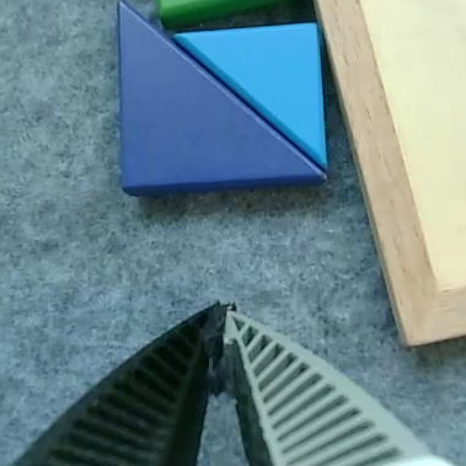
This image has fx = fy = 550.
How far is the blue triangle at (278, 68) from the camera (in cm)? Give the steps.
True span ≈ 2.3 cm
Edge pixels: (249, 103), (316, 26)
Span in the image = √((316 − 249)² + (103 − 26)²) = 102 px
Distance from the camera = focal length × true span ÷ span in the image = 550 × 2.3 ÷ 102 = 12.4 cm
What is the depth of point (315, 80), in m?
0.124
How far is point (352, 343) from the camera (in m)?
0.129
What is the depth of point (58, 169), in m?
0.140
